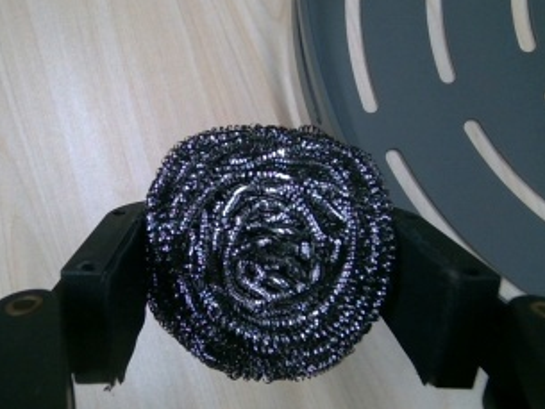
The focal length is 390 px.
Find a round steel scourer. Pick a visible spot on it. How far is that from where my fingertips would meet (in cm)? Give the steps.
Where the fingertips would meet: at (251, 222), depth: about 11.2 cm
Round steel scourer: at (270, 224), depth: about 6.7 cm
Forward = object depth - fingertip depth = 6.7 - 11.2 = -4.5 cm
Right of the fingertips: about 0.0 cm
Down from the fingertips: about -0.2 cm
Distance = sqrt(forward^2 + right^2 + down^2) = sqrt((-4.5)^2 + 0.0^2 + (-0.2)^2) = 4.5 cm
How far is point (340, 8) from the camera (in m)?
0.20
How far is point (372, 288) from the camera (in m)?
0.07
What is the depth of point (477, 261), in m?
0.07
